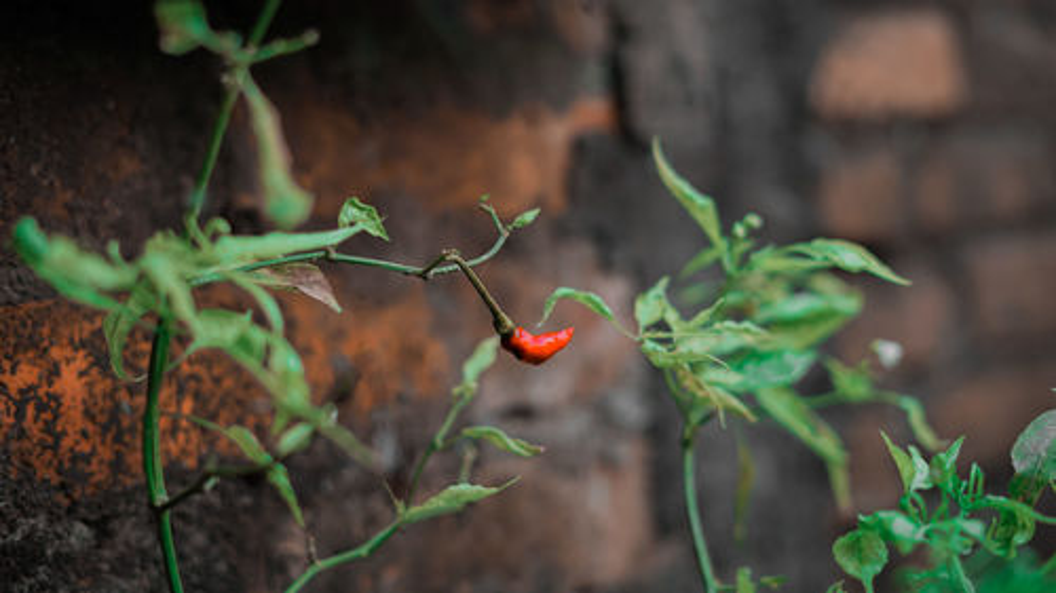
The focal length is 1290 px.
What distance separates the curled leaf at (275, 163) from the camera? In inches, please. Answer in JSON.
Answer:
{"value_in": 18.2}
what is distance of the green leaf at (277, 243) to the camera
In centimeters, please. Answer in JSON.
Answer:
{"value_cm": 49.6}
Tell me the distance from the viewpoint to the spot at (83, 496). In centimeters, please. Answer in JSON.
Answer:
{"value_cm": 71.6}
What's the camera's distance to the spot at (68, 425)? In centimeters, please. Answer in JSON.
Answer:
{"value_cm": 70.7}
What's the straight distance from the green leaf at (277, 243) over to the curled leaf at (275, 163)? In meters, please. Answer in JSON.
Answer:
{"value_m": 0.044}
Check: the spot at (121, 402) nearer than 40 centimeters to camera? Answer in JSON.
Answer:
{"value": false}
